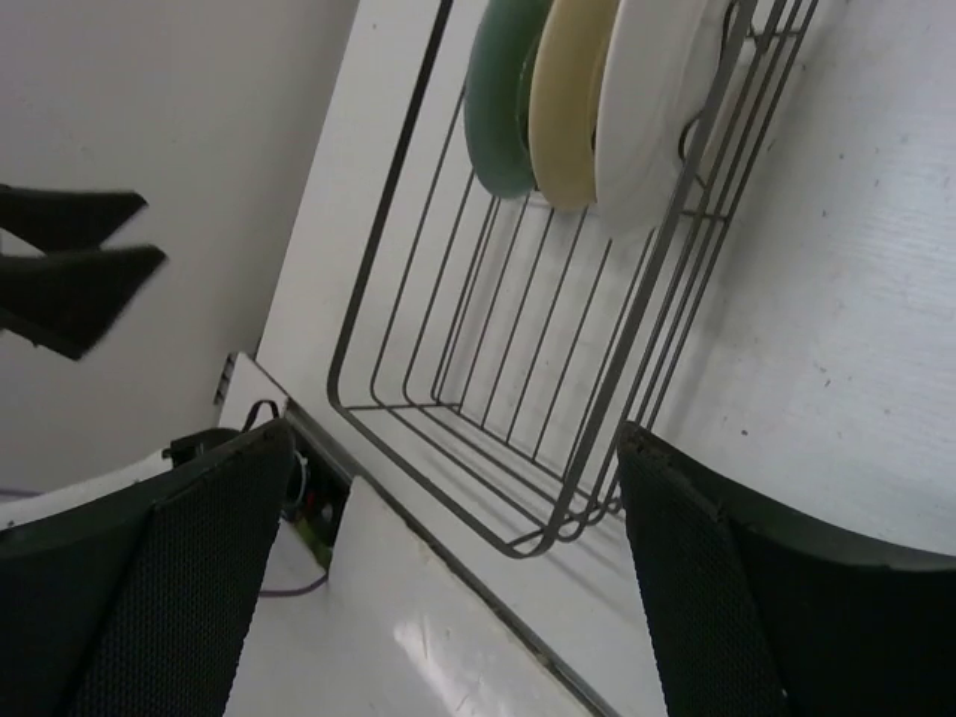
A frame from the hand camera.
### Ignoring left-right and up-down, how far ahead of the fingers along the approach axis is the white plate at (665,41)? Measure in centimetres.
About 17.3cm along the axis.

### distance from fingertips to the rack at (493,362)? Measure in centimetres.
About 34.9cm.

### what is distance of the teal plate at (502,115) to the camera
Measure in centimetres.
Maybe 36.0cm.

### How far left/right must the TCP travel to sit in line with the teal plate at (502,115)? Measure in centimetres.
That's 1.9cm to the right.

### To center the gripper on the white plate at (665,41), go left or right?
Right.

